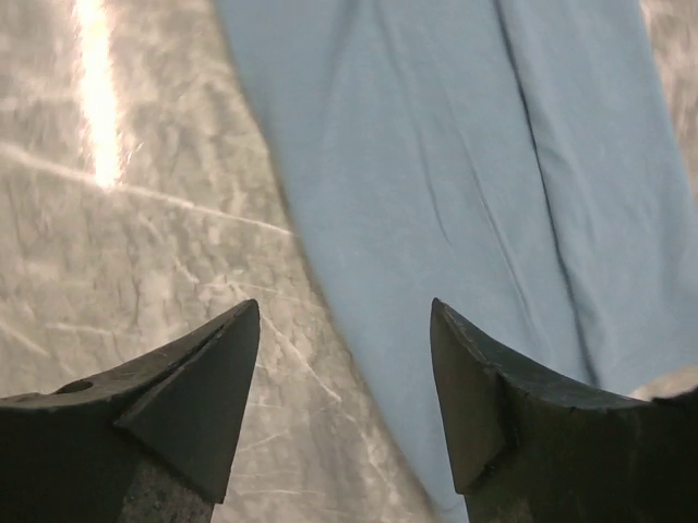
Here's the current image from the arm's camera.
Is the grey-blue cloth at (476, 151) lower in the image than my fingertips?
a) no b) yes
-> a)
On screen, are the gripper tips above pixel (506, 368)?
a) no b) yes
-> b)
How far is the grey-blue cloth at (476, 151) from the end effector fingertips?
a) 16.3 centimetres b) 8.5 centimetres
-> a)
